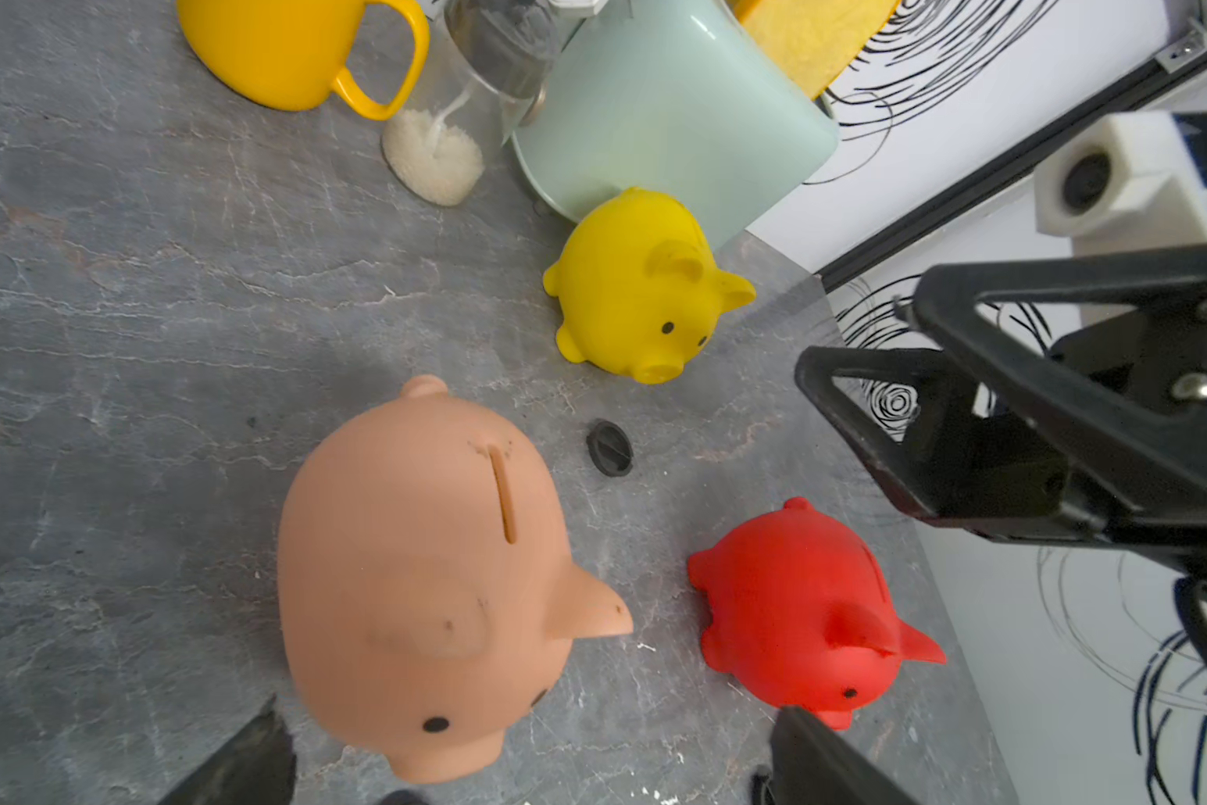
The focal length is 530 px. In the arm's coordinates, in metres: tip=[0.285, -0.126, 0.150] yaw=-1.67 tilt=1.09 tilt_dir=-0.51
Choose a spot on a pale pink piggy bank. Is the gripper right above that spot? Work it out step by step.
Pale pink piggy bank: at (437, 596)
Where the gripper would land: (371, 726)
Offset right in the picture ≈ 0.002 m
Offset up in the picture ≈ 0.028 m
Picture right, in the arm's axes = (cos(yaw), sin(yaw)) = (cos(-1.67), sin(-1.67)) = (-0.099, -0.995)
Picture up, in the arm's axes = (-sin(yaw), cos(yaw)) = (0.995, -0.099)
Move = offset right × picture right + offset up × picture up = 0.002 × (-0.099, -0.995) + 0.028 × (0.995, -0.099) = (0.028, -0.005) m
New position = tip + move = (0.285, -0.126) + (0.028, -0.005) = (0.313, -0.131) m
Distance to move = √(0.028² + (-0.005)²) = 0.028 m
Lined up (within 0.02 m)? 0.028 ≥ 0.02, so no
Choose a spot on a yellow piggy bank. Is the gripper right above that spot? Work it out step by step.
Yellow piggy bank: at (640, 284)
Where the gripper would land: (371, 726)
Offset right in the picture ≈ 0.133 m
Offset up in the picture ≈ 0.216 m
Picture right, in the arm's axes = (cos(yaw), sin(yaw)) = (cos(-1.67), sin(-1.67)) = (-0.099, -0.995)
Picture up, in the arm's axes = (-sin(yaw), cos(yaw)) = (0.995, -0.099)
Move = offset right × picture right + offset up × picture up = 0.133 × (-0.099, -0.995) + 0.216 × (0.995, -0.099) = (0.202, -0.154) m
New position = tip + move = (0.285, -0.126) + (0.202, -0.154) = (0.487, -0.280) m
Distance to move = √(0.202² + (-0.154)²) = 0.254 m
Lined up (within 0.02 m)? 0.254 ≥ 0.02, so no
